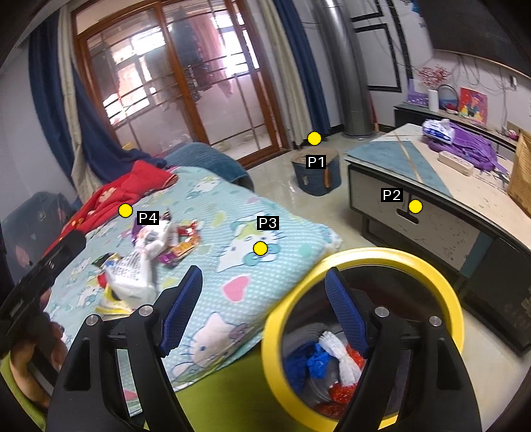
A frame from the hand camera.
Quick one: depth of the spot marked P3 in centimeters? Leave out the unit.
27.6
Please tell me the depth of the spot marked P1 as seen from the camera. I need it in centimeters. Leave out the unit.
217.9
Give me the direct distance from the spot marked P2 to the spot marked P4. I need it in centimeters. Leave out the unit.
100.6
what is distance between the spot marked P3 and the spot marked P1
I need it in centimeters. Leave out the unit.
220.8
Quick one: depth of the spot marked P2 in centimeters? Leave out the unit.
56.0
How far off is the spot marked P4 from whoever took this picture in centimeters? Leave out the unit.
59.2
